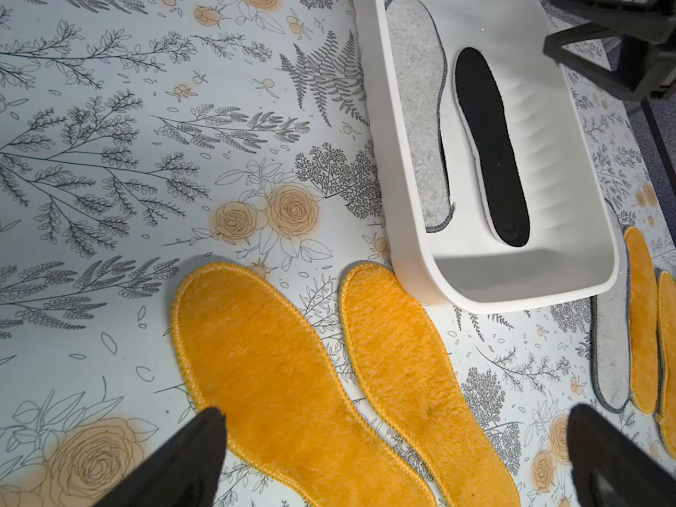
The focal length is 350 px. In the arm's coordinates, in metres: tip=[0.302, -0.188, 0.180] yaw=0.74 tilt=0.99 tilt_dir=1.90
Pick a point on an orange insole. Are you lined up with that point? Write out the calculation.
Orange insole: at (252, 355)
Where the gripper would land if lowered vertically: (265, 400)
Offset right in the picture ≈ -0.010 m
Offset up in the picture ≈ 0.024 m
Picture right, in the arm's axes = (cos(yaw), sin(yaw)) = (cos(0.74), sin(0.74)) = (0.738, 0.674)
Picture up, in the arm's axes = (-sin(yaw), cos(yaw)) = (-0.674, 0.738)
Move = offset right × picture right + offset up × picture up = -0.010 × (0.738, 0.674) + 0.024 × (-0.674, 0.738) = (-0.024, 0.011) m
Goal = tip + move = (0.302, -0.188) + (-0.024, 0.011) = (0.278, -0.177) m
Length of the move = √((-0.024)² + 0.011²) = 0.026 m
Lined up (within 0.02 m)? 0.026 ≥ 0.02, so no
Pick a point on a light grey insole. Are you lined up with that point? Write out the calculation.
Light grey insole: at (415, 44)
Where the gripper would land if lowered vertically: (265, 400)
Offset right in the picture ≈ 0.108 m
Offset up in the picture ≈ 0.314 m
Picture right, in the arm's axes = (cos(yaw), sin(yaw)) = (cos(0.74), sin(0.74)) = (0.738, 0.674)
Picture up, in the arm's axes = (-sin(yaw), cos(yaw)) = (-0.674, 0.738)
Move = offset right × picture right + offset up × picture up = 0.108 × (0.738, 0.674) + 0.314 × (-0.674, 0.738) = (-0.132, 0.305) m
Goal = tip + move = (0.302, -0.188) + (-0.132, 0.305) = (0.170, 0.117) m
Length of the move = √((-0.132)² + 0.305²) = 0.332 m
Lined up (within 0.02 m)? 0.332 ≥ 0.02, so no
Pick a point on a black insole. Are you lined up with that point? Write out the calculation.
Black insole: at (478, 96)
Where the gripper would land if lowered vertically: (265, 400)
Offset right in the picture ≈ 0.198 m
Offset up in the picture ≈ 0.294 m
Picture right, in the arm's axes = (cos(yaw), sin(yaw)) = (cos(0.74), sin(0.74)) = (0.738, 0.674)
Picture up, in the arm's axes = (-sin(yaw), cos(yaw)) = (-0.674, 0.738)
Move = offset right × picture right + offset up × picture up = 0.198 × (0.738, 0.674) + 0.294 × (-0.674, 0.738) = (-0.052, 0.350) m
Goal = tip + move = (0.302, -0.188) + (-0.052, 0.350) = (0.250, 0.162) m
Length of the move = √((-0.052)² + 0.350²) = 0.354 m
Lined up (within 0.02 m)? 0.354 ≥ 0.02, so no
